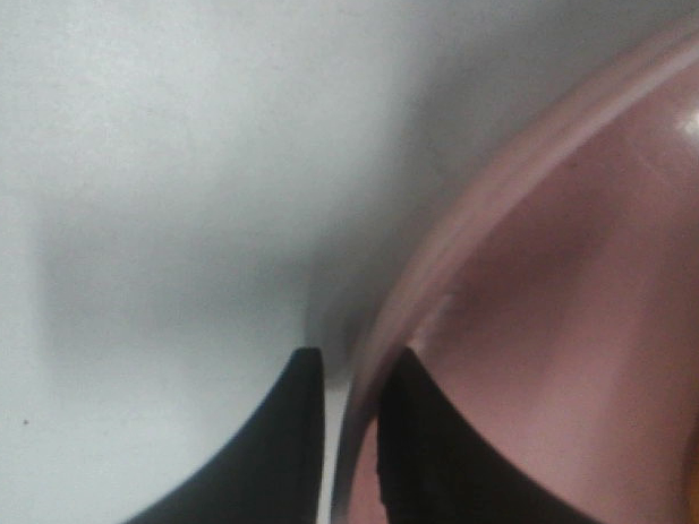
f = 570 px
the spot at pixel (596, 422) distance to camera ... 0.143 metres
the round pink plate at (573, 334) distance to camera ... 0.131 metres
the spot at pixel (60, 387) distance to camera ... 0.122 metres
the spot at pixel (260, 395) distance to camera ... 0.128 metres
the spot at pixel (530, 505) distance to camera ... 0.067 metres
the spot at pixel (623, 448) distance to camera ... 0.147 metres
